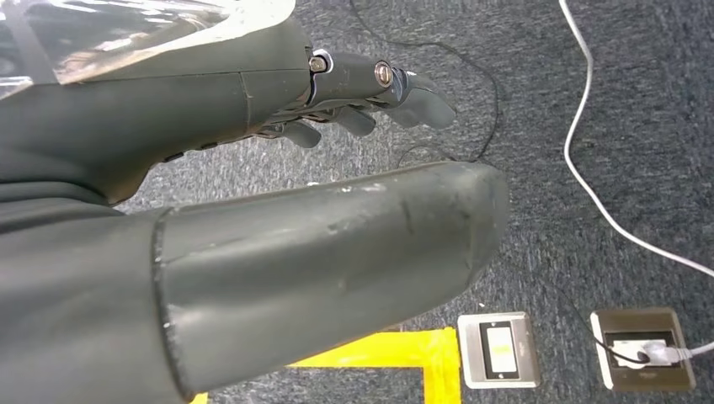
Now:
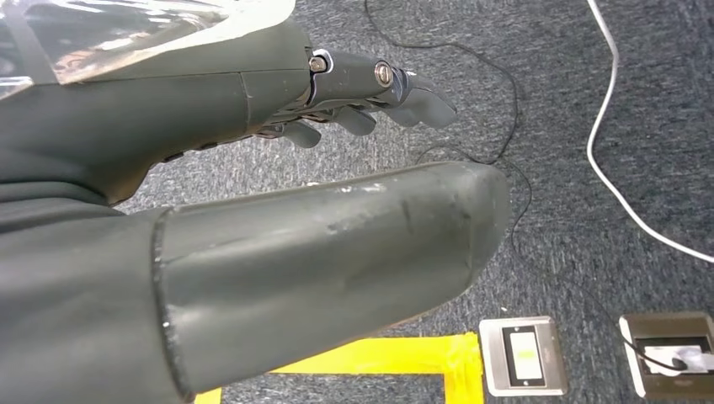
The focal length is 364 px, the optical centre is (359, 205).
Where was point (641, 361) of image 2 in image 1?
[609, 354]
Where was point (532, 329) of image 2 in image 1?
[508, 324]
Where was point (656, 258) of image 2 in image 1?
[627, 256]
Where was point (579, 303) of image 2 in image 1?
[553, 299]
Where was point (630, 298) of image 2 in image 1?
[601, 294]
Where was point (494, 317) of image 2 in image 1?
[472, 313]
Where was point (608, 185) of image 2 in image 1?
[583, 185]
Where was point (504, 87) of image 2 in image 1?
[486, 88]
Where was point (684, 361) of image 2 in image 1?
[648, 355]
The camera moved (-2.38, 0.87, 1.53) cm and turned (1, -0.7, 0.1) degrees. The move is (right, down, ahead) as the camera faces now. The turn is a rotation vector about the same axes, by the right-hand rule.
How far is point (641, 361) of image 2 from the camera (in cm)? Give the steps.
Same point in image 1: (609, 354)
Lens distortion: small
Without the rotation = (609, 354) rotated by (-1, 0.7, -0.1) degrees = (618, 362)
Shift in x = 618 - 641 = -23 px
Pixels from centre = 618 - 359 = 259 px
Depth = (focal length × move right - pixels from centre × move ahead) / shift = (364 × (-2.38) - 259 × 1.53) / (-23) = (-866.32 - 396.27) / (-23) = -1262.59 / (-23) = 54.9 cm
